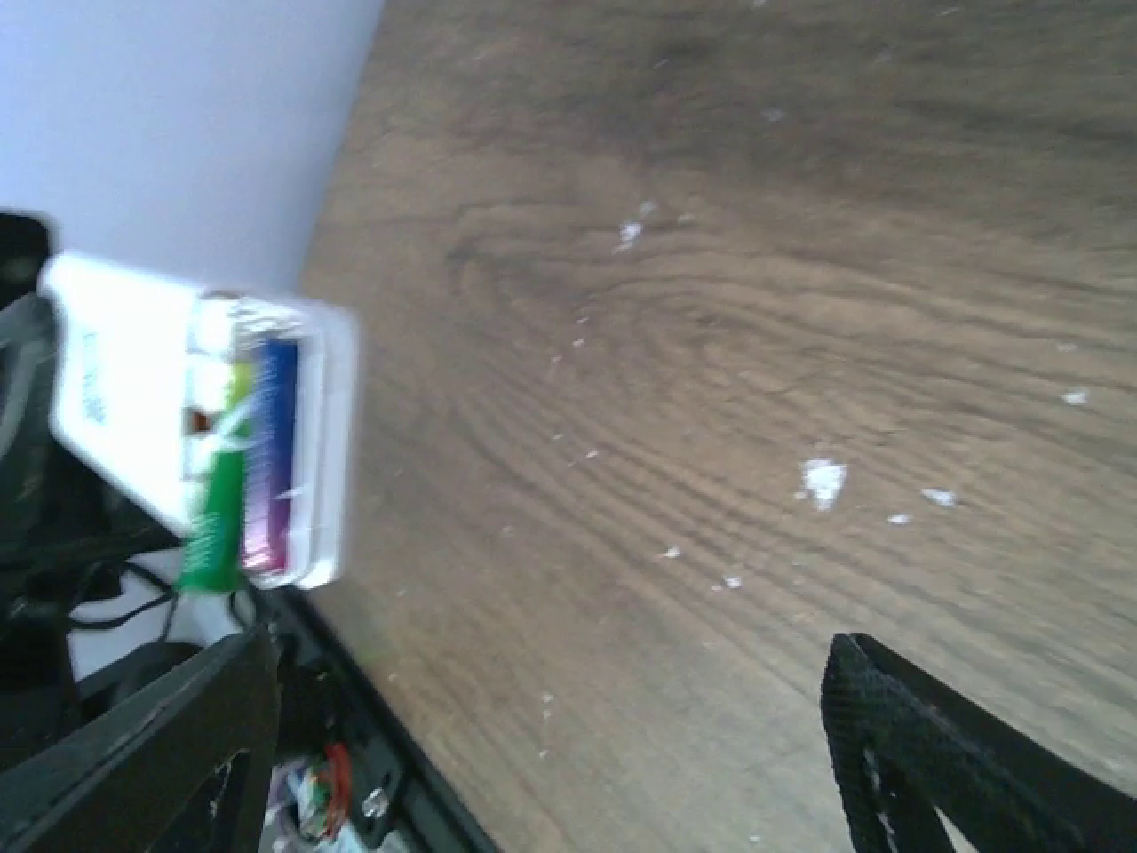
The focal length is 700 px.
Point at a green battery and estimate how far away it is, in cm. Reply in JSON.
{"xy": [210, 558], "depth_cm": 12.6}
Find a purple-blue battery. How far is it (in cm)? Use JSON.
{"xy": [274, 356], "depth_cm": 11.8}
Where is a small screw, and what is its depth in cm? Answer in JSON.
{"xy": [377, 804], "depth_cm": 42.5}
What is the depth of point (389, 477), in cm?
47.7
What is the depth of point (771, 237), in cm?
30.3
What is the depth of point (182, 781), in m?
0.07
